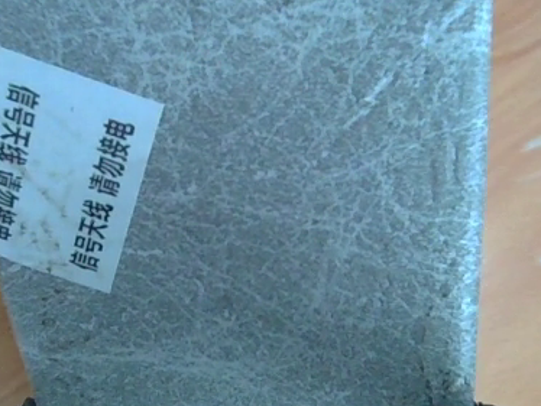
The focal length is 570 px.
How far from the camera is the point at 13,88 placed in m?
0.065

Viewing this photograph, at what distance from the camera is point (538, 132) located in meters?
0.214

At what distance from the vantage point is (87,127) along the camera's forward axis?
0.217 feet

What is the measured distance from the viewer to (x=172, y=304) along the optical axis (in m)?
0.073

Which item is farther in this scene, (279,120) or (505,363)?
(505,363)

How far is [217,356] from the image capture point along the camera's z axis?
0.075m

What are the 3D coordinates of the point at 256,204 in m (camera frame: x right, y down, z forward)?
(-0.002, 0.000, 0.069)

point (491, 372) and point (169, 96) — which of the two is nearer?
point (169, 96)

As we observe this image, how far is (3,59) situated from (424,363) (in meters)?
0.065

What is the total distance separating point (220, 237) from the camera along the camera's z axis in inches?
2.75

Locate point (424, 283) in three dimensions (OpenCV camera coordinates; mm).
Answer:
(20, 10, 72)

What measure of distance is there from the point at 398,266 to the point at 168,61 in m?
0.037

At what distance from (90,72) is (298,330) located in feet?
0.134

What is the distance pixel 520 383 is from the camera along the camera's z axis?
227mm

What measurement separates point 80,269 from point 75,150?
0.62 inches

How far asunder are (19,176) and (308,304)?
1.55 inches

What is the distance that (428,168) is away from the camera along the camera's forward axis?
6.7cm

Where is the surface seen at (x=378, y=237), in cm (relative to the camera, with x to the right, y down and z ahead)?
(1.3, 0.4, 7.0)

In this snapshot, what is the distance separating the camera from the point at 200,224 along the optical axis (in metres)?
0.069

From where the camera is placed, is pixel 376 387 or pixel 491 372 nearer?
pixel 376 387
